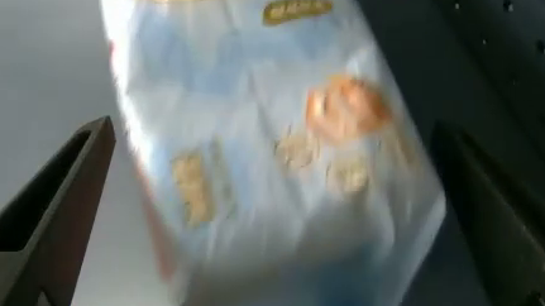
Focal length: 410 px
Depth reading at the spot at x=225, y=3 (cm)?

~12.2 centimeters

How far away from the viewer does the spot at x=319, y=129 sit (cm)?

~10.9 centimeters

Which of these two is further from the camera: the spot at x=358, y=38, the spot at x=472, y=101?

The spot at x=472, y=101

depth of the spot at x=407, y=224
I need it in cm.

~10.4 centimeters

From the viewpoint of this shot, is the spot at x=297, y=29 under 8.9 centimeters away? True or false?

False

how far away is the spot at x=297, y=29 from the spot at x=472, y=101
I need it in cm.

~14.5 centimeters

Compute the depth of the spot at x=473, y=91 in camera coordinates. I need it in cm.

~22.8 centimeters

